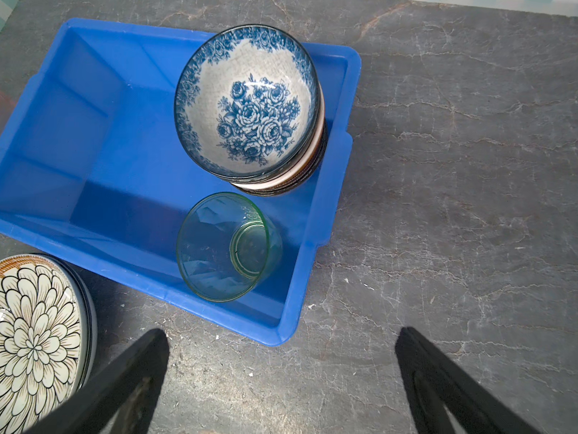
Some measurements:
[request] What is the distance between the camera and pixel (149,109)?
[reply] 351 millimetres from the camera.
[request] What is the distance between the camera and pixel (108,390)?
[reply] Around 64 millimetres.
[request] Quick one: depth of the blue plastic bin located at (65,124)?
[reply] That's 301 millimetres.
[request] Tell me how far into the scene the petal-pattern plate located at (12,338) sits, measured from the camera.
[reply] 302 millimetres, roughly.
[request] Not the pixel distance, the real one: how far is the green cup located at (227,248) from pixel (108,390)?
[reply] My estimate is 221 millimetres.
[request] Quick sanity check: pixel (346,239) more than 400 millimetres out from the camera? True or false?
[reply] False
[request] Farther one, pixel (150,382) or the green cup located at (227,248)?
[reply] I think the green cup located at (227,248).
